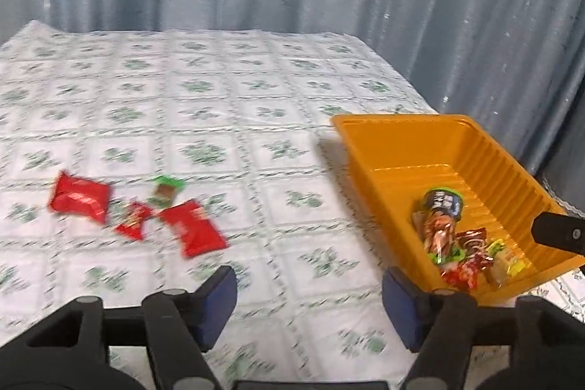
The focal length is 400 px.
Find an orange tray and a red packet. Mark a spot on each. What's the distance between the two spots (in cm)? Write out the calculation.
Orange tray: at (399, 156), depth ≈ 49.8 cm
Red packet: at (189, 221), depth ≈ 35.0 cm
Gap in the image plane ≈ 23.3 cm
Depth gap = 49.8 - 35.0 = 14.8 cm
Distance = √(gap in the image plane² + depth gap²) = √(23.3² + 14.8²) = 27.6 cm
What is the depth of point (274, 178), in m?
0.446
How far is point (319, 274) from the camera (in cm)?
35.1
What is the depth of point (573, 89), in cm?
115.5
